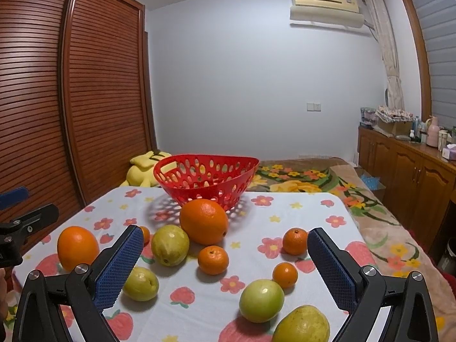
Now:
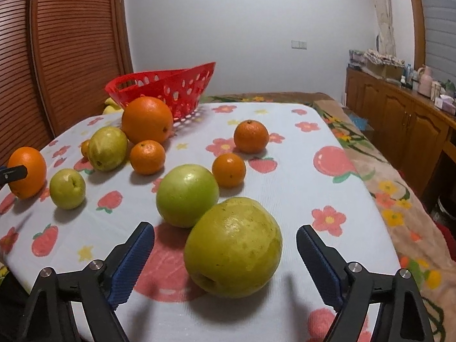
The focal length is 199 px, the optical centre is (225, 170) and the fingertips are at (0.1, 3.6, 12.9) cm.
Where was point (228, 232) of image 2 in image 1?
[306, 331]
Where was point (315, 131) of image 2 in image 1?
[342, 226]
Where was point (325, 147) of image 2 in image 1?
[351, 242]
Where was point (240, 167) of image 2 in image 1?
[294, 274]
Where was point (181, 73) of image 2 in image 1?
[232, 180]
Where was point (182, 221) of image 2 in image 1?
[261, 320]
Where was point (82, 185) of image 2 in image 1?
[157, 283]
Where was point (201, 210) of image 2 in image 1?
[274, 311]
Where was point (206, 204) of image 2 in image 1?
[278, 307]
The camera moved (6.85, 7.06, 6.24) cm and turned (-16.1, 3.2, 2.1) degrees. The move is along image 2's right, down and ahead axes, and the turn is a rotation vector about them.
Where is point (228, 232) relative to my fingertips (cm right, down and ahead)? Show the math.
Same point in image 1: (306, 331)
Lens distortion: too large to triangulate
Depth by eye ≈ 9.9 cm
Right of the camera = (x - centre x) * depth / focal length = (228 - 225) * 9.9 / 199 = 0.1 cm
Down from the camera = (y - centre y) * depth / focal length = (232 - 170) * 9.9 / 199 = 3.1 cm
Offset = (right, down, depth) - fingertips = (0.1, 3.1, 9.9) - (0.1, 3.6, 12.9) = (0.0, -0.5, -3.0) cm
Is that point where the fingertips would close? maybe
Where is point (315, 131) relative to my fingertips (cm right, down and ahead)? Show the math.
Same point in image 1: (342, 226)
Lens distortion: too large to triangulate
Depth by eye ≈ 30.8 cm
Right of the camera ≈ 15.4 cm
Down from the camera ≈ -6.5 cm
Offset = (right, down, depth) - fingertips = (15.4, -6.5, 30.8) - (0.1, 3.6, 12.9) = (15.3, -10.1, 17.9) cm
Is that point where the fingertips would close? no
